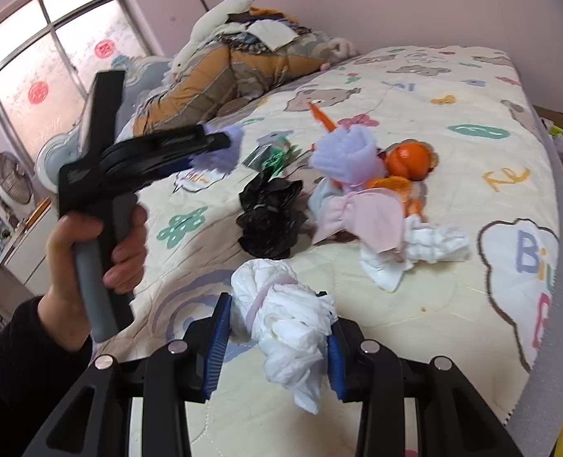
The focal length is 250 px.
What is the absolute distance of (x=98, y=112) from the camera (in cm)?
13.9

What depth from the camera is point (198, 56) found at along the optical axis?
103.5cm

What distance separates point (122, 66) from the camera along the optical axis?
4.559 feet

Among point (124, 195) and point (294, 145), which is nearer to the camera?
point (124, 195)

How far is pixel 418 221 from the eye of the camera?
15.3 cm

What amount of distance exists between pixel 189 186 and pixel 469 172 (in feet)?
1.54

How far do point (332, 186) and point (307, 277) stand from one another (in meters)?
0.11

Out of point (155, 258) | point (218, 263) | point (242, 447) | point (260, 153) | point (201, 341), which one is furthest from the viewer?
point (260, 153)

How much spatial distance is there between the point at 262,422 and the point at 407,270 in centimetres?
15.3

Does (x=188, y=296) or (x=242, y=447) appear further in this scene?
(x=188, y=296)

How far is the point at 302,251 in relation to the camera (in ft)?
0.81

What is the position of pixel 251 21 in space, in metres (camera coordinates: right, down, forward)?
(-0.173, -1.260, 1.138)

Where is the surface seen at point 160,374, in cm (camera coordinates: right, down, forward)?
(-3.7, 4.4, 6.1)

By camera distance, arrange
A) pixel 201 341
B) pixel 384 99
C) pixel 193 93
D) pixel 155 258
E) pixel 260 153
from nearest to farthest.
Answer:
pixel 201 341 → pixel 155 258 → pixel 260 153 → pixel 384 99 → pixel 193 93

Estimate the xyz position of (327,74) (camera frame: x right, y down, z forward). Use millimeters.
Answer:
(204, -678, 951)

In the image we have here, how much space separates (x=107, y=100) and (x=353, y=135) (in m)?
0.22

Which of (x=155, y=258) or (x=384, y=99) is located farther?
(x=384, y=99)

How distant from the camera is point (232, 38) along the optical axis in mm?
1075

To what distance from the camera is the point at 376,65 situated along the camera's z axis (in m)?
0.87

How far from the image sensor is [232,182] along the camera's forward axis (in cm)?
43.2

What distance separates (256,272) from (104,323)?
0.14m

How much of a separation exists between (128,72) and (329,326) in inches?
88.26

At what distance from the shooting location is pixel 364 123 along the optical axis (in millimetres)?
431
